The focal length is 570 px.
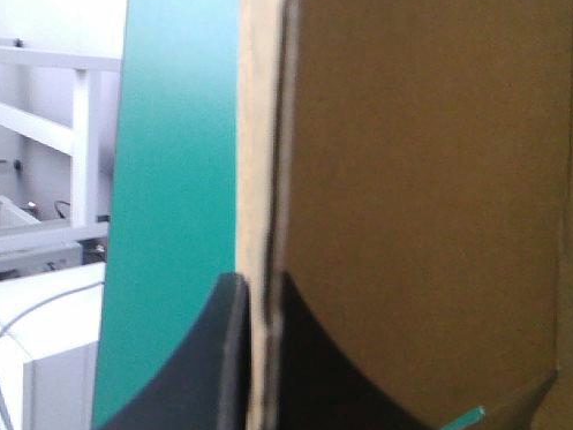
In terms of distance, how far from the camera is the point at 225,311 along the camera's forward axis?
98mm

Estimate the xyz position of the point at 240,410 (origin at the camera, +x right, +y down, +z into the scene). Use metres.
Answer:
(-0.006, 0.025, 0.076)

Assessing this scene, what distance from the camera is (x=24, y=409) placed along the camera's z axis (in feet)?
4.433

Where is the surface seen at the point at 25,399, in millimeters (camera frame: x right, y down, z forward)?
(-606, 427, 1346)

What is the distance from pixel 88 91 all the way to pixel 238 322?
1.717 m

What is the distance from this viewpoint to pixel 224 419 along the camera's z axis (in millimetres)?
70

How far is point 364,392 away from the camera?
0.253 ft

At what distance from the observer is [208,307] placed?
3.96 inches

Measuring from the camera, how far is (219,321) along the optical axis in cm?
9.5

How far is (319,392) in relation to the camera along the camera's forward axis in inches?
3.02

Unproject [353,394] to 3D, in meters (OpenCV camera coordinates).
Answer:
(0.008, 0.023, 0.076)

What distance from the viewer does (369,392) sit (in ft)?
0.254

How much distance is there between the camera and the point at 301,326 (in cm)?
9.4

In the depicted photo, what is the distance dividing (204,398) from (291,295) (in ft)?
0.111
